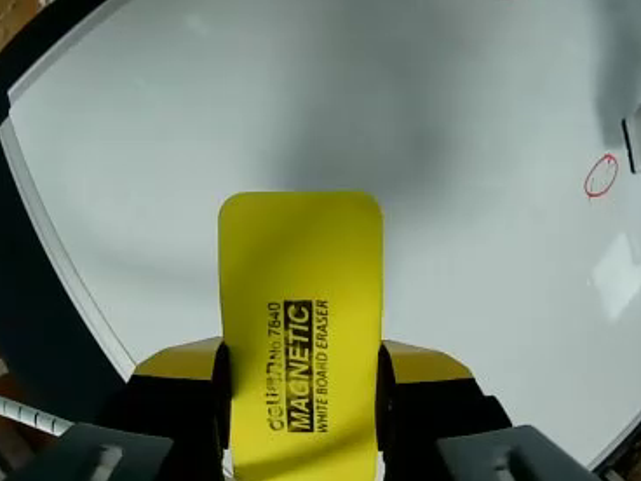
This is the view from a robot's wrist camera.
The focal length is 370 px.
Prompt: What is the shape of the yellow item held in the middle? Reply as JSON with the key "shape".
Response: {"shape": "rectangle with rounded corners"}

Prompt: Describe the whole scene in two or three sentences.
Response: A gripper holds a yellow magnetic whiteboard eraser with black printing in front of a pale, shiny board. The board has a small red hand-drawn loop near its right side, along with soft shadows and a bright reflection. Dark areas border the board on the left.

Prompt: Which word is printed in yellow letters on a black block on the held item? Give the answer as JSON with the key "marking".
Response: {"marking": "MAGNETIC"}

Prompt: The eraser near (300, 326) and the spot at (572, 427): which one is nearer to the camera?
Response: The eraser near (300, 326)

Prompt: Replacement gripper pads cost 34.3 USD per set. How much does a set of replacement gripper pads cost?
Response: A set of replacement gripper pads costs 34.3 USD.

